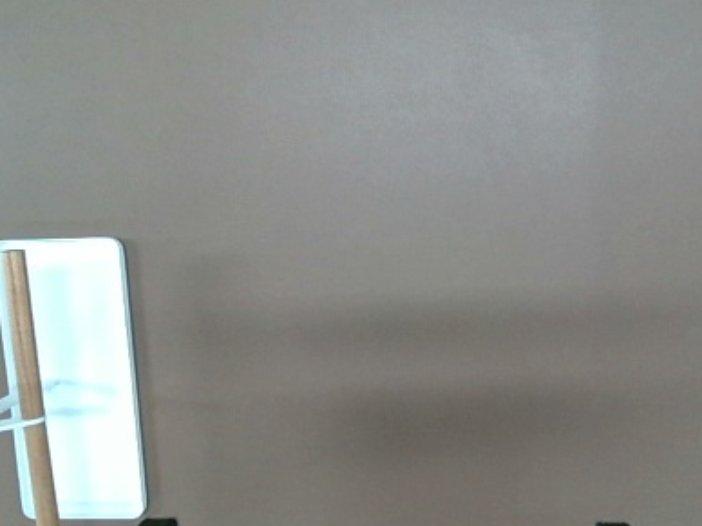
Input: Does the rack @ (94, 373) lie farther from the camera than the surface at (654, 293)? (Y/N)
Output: Y
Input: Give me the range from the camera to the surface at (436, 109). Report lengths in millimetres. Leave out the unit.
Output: 535
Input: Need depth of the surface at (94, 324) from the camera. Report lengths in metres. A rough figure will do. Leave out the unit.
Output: 0.60
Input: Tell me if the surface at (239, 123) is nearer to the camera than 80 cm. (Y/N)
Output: Y
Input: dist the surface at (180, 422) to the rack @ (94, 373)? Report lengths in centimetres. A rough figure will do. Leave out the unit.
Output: 8
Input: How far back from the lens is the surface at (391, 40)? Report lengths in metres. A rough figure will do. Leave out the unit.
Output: 0.53
